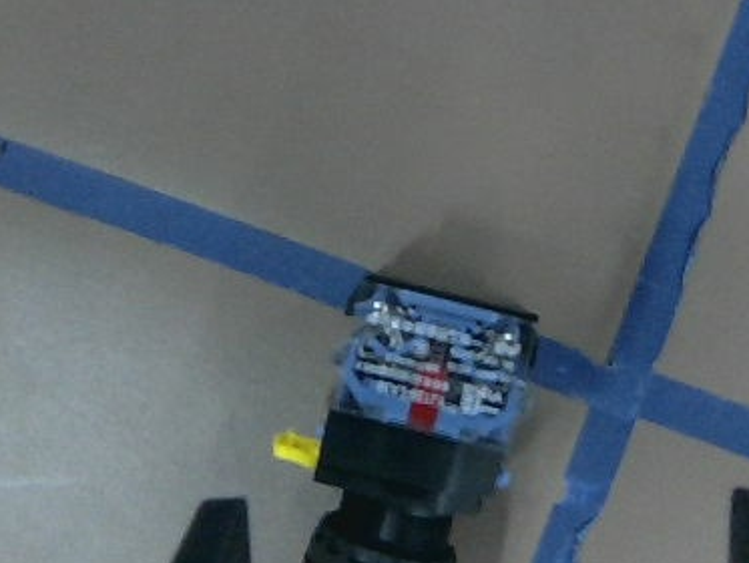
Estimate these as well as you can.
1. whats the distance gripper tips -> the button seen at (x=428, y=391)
25 millimetres.
